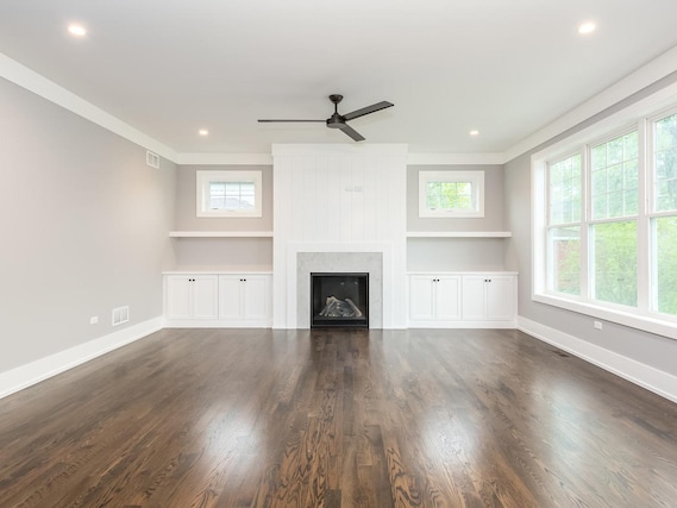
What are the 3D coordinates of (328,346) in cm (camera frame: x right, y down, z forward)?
(-12, 116, 439)

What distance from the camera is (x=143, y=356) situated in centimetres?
403

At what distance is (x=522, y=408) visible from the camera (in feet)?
8.53

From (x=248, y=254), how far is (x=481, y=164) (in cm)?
421

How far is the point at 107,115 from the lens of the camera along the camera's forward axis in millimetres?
4163

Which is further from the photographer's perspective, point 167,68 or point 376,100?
point 376,100

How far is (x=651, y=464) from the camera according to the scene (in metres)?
1.91

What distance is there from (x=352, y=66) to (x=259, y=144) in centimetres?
262

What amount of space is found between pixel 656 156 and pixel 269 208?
4.90 metres

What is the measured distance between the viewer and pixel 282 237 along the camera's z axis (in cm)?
545

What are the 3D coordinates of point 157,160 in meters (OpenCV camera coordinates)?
(-2.69, -1.40, 5.28)

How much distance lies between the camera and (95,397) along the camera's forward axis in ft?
9.42

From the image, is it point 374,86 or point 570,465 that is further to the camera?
point 374,86

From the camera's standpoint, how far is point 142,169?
4.91m

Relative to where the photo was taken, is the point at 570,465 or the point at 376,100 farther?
the point at 376,100

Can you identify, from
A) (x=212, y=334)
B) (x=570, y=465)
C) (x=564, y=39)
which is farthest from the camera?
(x=212, y=334)

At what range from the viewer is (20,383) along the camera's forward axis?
3.06m

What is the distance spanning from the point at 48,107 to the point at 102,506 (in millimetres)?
3525

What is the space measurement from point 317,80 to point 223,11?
3.60 ft

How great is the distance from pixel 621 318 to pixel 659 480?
194 centimetres

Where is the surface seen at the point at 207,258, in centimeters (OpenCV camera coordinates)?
(-221, 8, 600)

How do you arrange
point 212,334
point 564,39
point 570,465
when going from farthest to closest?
1. point 212,334
2. point 564,39
3. point 570,465

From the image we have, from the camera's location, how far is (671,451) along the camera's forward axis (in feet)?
6.67
